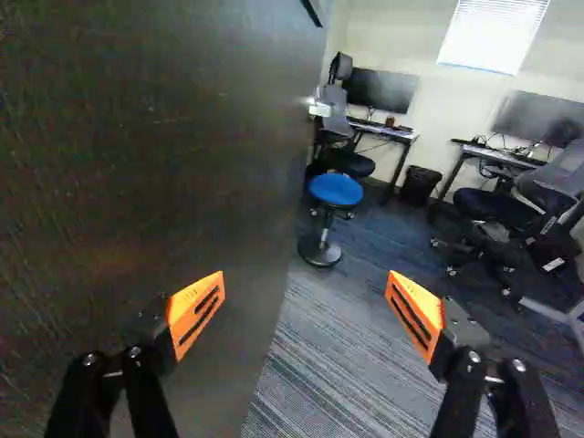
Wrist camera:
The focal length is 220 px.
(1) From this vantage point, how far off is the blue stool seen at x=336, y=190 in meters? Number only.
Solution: 1.24
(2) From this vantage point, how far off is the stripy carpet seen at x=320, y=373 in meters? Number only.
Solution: 0.94
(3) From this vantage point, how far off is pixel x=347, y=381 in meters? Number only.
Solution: 0.93
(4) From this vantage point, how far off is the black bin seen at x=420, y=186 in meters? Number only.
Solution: 2.53
